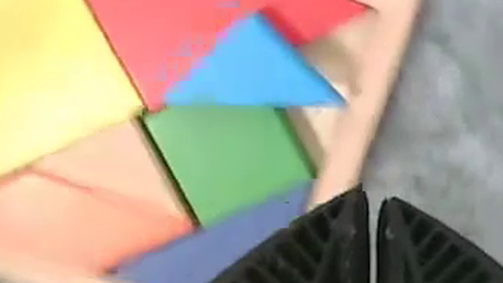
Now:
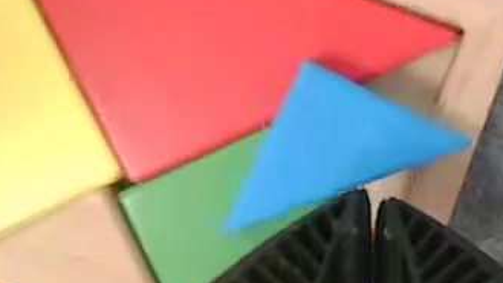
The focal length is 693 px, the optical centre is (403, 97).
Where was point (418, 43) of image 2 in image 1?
[341, 15]
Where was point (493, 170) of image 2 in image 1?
[401, 109]
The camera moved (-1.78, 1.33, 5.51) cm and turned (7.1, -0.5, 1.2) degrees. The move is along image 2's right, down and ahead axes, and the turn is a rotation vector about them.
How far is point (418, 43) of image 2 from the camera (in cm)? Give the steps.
Match in image 1: (341, 15)
Lens distortion: small
Without the rotation = (341, 15) rotated by (-7.1, 0.5, -1.2) degrees = (347, 103)
Disparity in x = 347 - 418 = -71 px
Pixels from centre = 347 - 403 = -56 px
Depth = (focal length · move right - pixels from centre · move ahead) / disparity = (693 · (-1.78) - (-56) · 5.51) / (-71) = (-1233.54 - (-308.56)) / (-71) = -924.98 / (-71) = 13.0 cm
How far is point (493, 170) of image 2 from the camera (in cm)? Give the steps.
Match in image 1: (401, 109)
Lens distortion: small
Without the rotation = (401, 109) rotated by (-7.1, 0.5, -1.2) degrees = (408, 196)
Disparity in x = 408 - 493 = -85 px
Pixels from centre = 408 - 403 = 5 px
Depth = (focal length · move right - pixels from centre · move ahead) / disparity = (693 · (-1.78) - 5 · 5.51) / (-85) = (-1233.54 - 27.55) / (-85) = -1261.09 / (-85) = 14.8 cm
